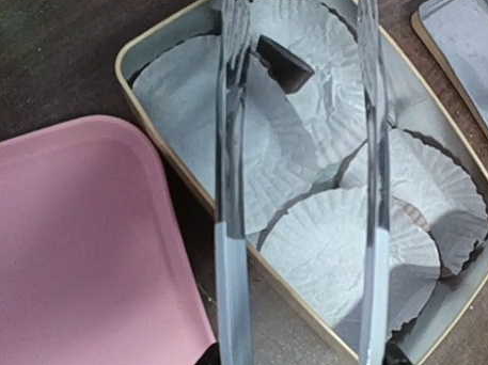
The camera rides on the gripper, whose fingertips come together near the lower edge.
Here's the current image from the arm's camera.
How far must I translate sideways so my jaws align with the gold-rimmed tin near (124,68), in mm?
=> That's 74 millimeters to the left.
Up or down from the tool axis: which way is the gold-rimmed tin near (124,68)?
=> It's up in the gripper's frame.
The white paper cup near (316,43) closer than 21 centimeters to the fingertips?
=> yes
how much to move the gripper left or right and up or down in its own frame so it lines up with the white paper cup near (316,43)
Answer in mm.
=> It's 8 millimeters to the right and 75 millimeters up in the gripper's frame.
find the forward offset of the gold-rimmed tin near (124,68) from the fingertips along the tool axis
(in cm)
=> Something like 7.5 centimeters.
